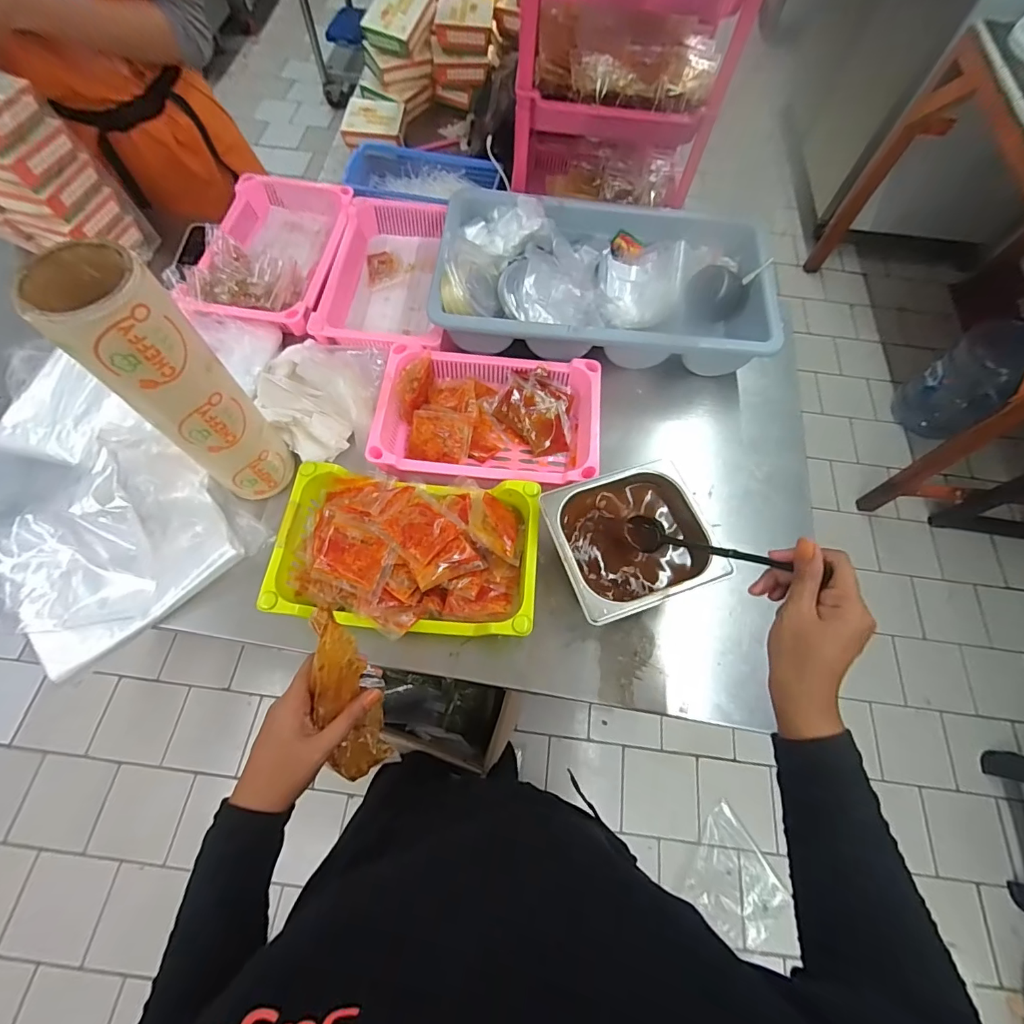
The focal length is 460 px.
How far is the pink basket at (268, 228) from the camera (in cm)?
74.8
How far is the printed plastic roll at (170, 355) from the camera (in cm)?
47.9
